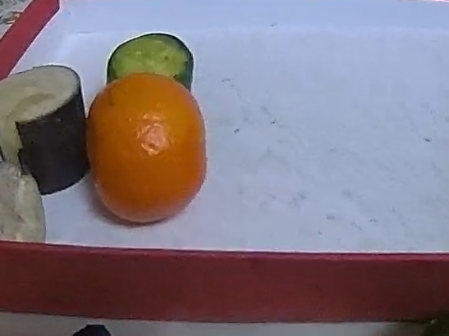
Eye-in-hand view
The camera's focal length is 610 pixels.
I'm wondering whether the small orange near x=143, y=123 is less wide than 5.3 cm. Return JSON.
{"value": true}
